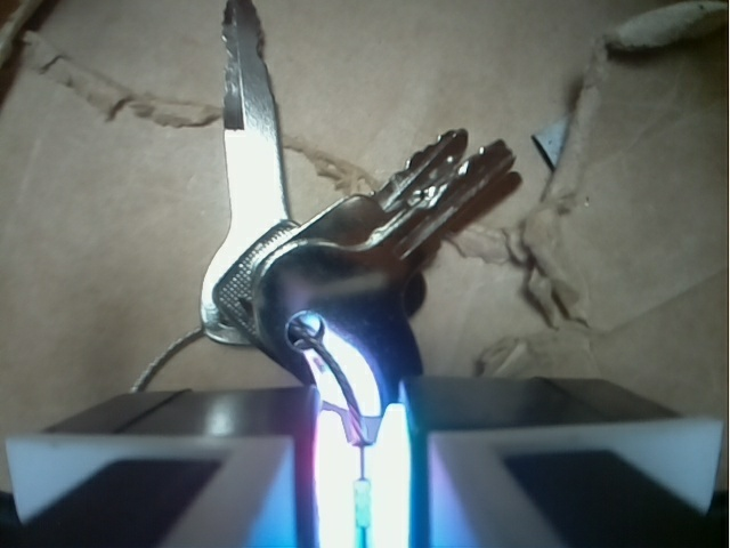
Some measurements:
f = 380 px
What is the direct line distance between the silver keys at pixel (343,244) and the spot at pixel (437,266)? I get 1.7 centimetres.
distance from camera to the silver keys at pixel (343,244)? Its depth is about 6.5 centimetres.
How far back from the lens is the spot at pixel (437,266)? The camera is 6.6 centimetres from the spot at pixel (437,266).
Let me check the distance from the spot at pixel (465,244) to the spot at pixel (39,364). It comes to 7.7 centimetres.
For this image, determine the depth of the spot at pixel (537,55). Looks like 6.6 centimetres.
Can you estimate how far the spot at pixel (424,62) is from the spot at pixel (162,389)? That's roughly 7.3 centimetres.
